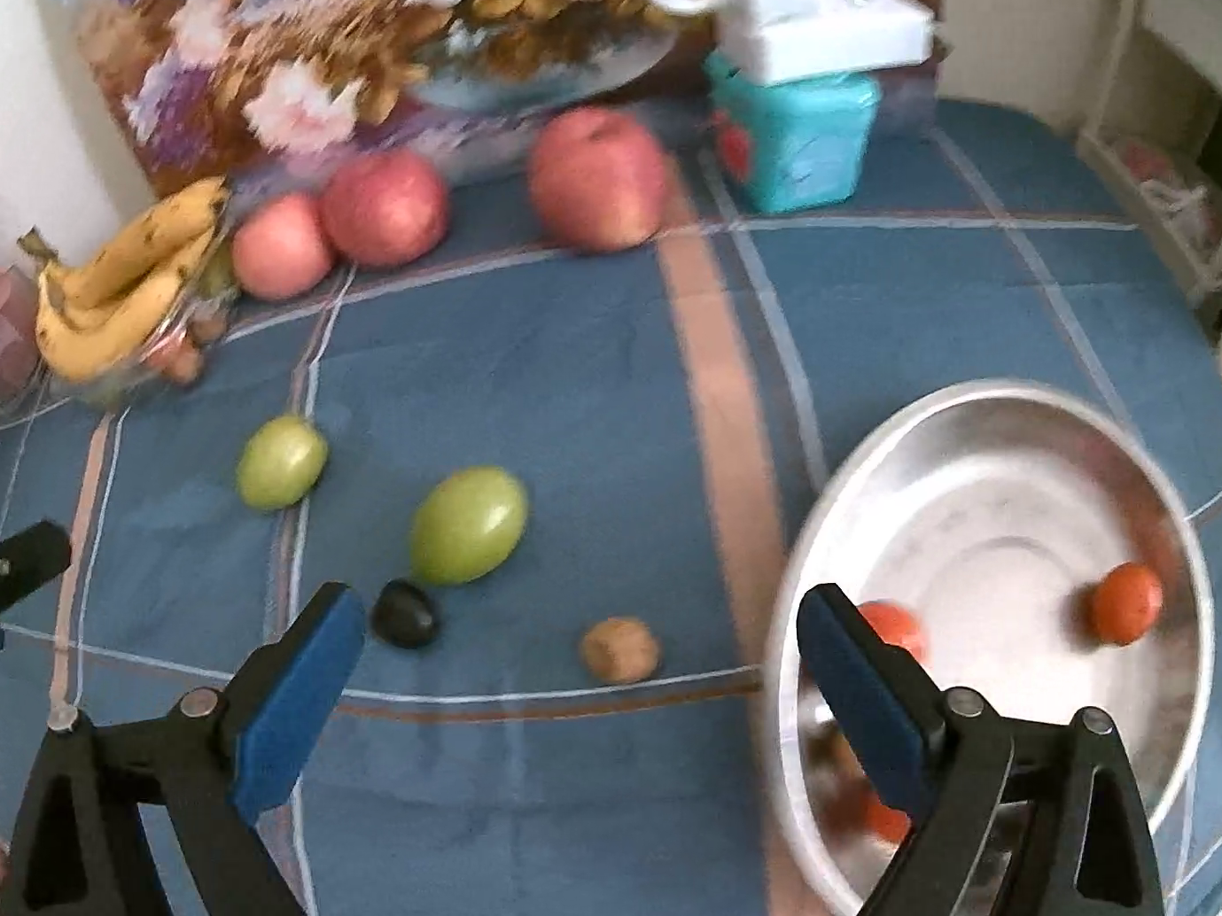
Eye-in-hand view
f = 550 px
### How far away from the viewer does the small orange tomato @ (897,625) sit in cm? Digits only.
15

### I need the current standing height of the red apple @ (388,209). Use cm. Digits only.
5

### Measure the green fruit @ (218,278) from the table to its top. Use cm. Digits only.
4

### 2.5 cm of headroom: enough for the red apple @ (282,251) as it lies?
Nope

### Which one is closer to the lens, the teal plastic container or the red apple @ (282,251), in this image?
teal plastic container

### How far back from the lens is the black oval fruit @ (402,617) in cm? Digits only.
20

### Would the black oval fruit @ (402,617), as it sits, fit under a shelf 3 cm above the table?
Yep

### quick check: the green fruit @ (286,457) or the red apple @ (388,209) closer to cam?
green fruit

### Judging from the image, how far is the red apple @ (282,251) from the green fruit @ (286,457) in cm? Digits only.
15

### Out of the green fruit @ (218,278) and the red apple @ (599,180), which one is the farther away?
green fruit

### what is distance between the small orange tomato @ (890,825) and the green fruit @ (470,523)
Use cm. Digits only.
19

